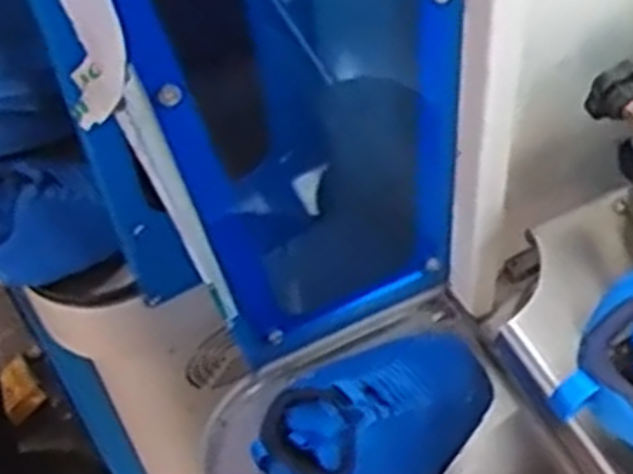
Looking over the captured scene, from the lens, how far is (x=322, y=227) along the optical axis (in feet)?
2.778

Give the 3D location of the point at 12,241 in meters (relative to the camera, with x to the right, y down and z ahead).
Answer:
(-0.228, 0.004, 0.781)

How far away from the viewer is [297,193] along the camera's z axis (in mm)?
807

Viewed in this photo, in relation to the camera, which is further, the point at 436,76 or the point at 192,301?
the point at 192,301

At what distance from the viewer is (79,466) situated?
1.509 metres

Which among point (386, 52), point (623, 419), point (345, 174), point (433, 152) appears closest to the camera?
point (623, 419)

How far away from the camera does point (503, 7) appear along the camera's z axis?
1.788 feet

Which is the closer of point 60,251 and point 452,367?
point 452,367

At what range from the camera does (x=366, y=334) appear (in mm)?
767

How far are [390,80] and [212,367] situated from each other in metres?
0.341

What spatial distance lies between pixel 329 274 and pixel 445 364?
20.1cm

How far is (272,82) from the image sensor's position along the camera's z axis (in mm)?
724

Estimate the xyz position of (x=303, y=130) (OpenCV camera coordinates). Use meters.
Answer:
(-0.009, -0.078, 0.766)

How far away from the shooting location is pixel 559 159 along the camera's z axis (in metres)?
0.705

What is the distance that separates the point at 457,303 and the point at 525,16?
0.266m

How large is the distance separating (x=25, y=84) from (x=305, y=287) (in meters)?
0.277

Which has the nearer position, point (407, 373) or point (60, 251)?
point (407, 373)

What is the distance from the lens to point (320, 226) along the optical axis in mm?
845

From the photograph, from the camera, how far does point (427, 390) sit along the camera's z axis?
0.696 meters

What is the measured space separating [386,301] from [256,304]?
5.17 inches

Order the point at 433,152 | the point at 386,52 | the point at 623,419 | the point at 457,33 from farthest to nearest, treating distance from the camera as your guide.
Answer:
the point at 386,52 > the point at 433,152 > the point at 457,33 > the point at 623,419

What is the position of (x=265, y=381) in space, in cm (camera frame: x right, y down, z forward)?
(-3.7, 10.4, 73.7)

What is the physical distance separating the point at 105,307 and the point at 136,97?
1.106ft
